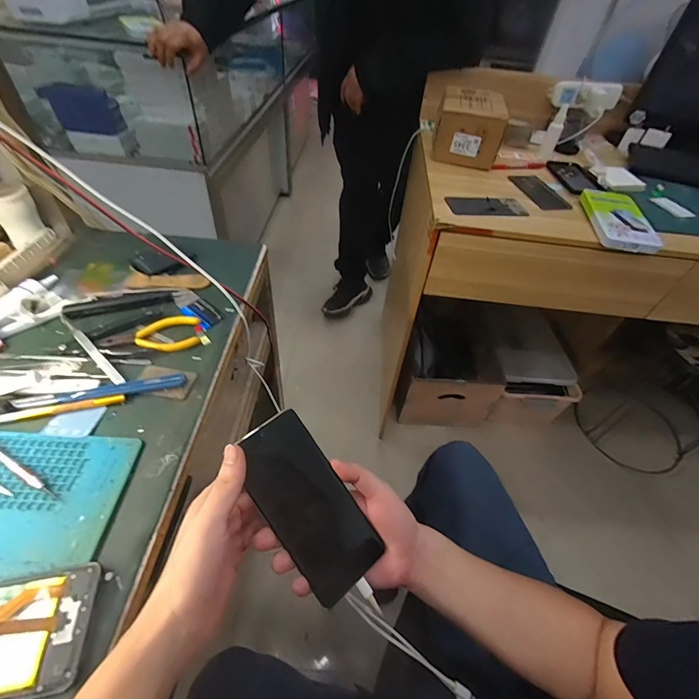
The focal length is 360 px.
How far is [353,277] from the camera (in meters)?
1.600

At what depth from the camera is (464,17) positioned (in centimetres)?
91.9

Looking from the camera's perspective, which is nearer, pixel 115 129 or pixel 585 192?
pixel 585 192

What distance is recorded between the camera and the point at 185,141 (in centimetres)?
102.8

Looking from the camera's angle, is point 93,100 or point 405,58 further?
point 405,58

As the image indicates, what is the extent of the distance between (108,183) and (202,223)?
0.287 meters

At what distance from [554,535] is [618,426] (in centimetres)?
46.8

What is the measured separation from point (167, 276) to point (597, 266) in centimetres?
73.0

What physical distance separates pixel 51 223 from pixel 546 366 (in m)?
1.322

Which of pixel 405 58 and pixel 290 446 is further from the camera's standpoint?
pixel 405 58

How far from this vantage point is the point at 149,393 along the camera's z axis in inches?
15.18

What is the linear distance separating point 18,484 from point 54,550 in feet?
0.251

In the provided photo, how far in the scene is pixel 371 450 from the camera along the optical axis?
1.175 metres

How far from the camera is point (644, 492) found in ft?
3.637

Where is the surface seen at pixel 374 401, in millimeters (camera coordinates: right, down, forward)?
(90, 189, 1293)

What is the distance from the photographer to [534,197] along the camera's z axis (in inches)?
29.09

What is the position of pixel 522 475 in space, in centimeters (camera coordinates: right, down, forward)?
(54.2, 39.5, 112.1)

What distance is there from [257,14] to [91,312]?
2.246 metres

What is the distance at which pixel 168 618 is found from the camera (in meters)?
0.229

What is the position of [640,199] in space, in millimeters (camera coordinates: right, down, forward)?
(604, -310, 743)

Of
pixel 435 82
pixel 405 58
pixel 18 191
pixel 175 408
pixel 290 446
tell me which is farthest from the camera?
pixel 405 58

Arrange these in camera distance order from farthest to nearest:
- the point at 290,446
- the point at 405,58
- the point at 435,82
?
the point at 405,58, the point at 435,82, the point at 290,446

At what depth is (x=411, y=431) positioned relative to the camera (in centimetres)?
124.2
